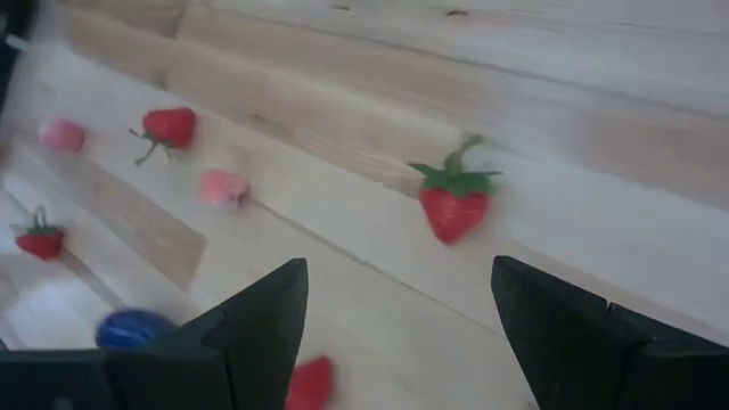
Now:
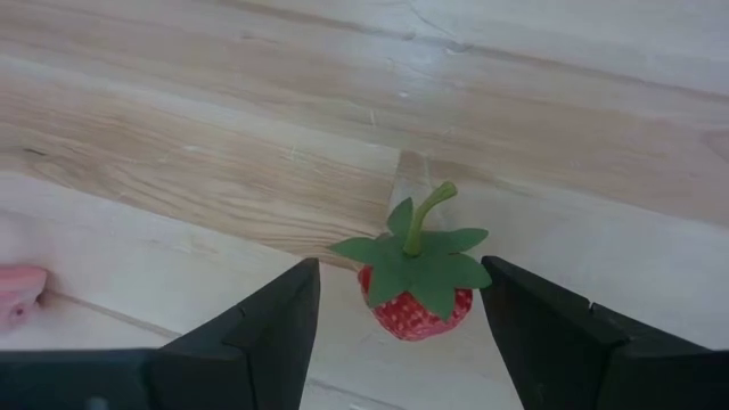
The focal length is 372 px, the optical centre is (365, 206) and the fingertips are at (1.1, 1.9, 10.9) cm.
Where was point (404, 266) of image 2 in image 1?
[448, 184]
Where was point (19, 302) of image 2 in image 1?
[233, 192]
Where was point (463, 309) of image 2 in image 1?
[479, 209]
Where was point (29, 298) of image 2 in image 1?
[237, 193]
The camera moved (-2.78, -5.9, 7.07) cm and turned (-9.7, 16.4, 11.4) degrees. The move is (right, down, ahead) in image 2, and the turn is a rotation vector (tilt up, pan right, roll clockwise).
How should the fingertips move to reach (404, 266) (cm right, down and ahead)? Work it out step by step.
Same point in image 1: (448, 184)
Lens distortion: small
Corrected for the turn = (448, 184) rotated by (9.7, -16.4, -11.4) degrees = (329, 115)
Parallax in y = 115 − 266 = -151 px
Pixels from centre = 115 − 206 = -91 px
Depth = (focal length × move down − pixels from centre × move ahead) / parallax = (372 × (-5.9) − (-91) × 7.07) / (-151) = (-2194.8 − (-643.37)) / (-151) = -1551.43 / (-151) = 10.3 cm
Right of the camera = (x − centre x) × depth / focal length = (404 − 365) × 10.3 / 372 = 1.1 cm
Down from the camera = (y − centre y) × depth / focal length = (266 − 206) × 10.3 / 372 = 1.7 cm
Offset = (right, down, depth) − fingertips = (1.1, 1.7, 10.3) − (1.1, 1.9, 10.9) = (0.0, -0.2, -0.6) cm
Between the fingers? yes
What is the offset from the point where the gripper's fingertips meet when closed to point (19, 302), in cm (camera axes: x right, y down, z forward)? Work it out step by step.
Same point in image 1: (233, 192)
Lens distortion: small
Corrected for the turn = (233, 192) rotated by (9.7, -16.4, -11.4) degrees = (85, 164)
Parallax in y = 164 − 302 = -138 px
Pixels from centre = 164 − 206 = -42 px
Depth = (focal length × move down − pixels from centre × move ahead) / parallax = (372 × (-5.9) − (-42) × 7.07) / (-138) = (-2194.8 − (-296.94)) / (-138) = -1897.86 / (-138) = 13.8 cm
Right of the camera ≈ -13.0 cm
Down from the camera ≈ 3.6 cm
Offset = (right, down, depth) − fingertips = (-13.0, 3.6, 13.8) − (1.1, 1.9, 10.9) = (-14.1, 1.7, 2.9) cm
Between the fingers? no
